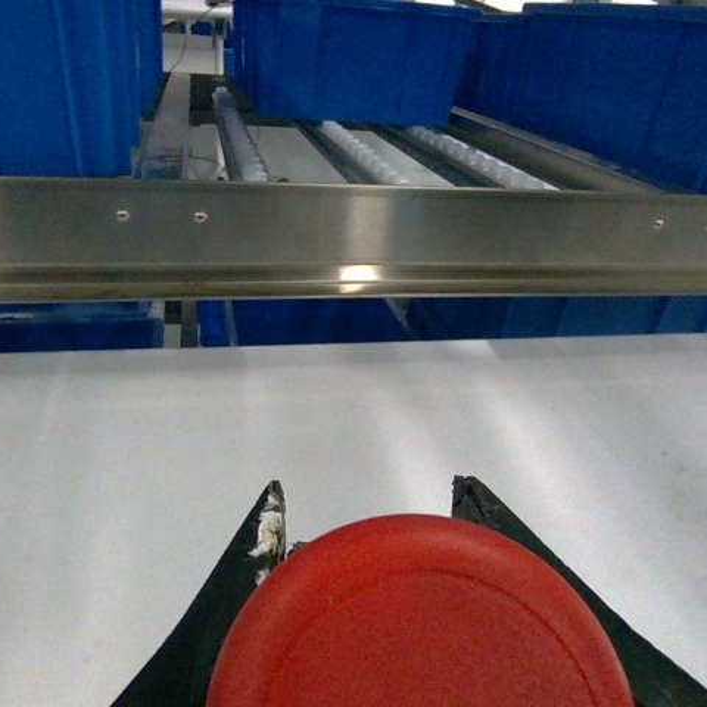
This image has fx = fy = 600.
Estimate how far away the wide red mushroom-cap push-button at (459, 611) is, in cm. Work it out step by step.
True span ≈ 3.7 cm
Edge pixels: (242, 611), (588, 611)
Apparent span = 588 − 242 = 346 px
Depth = focal length × true span ÷ apparent span = 600 × 3.7 ÷ 346 = 6.4 cm
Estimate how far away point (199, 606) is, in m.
0.066
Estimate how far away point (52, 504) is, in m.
0.420
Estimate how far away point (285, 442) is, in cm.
48.7
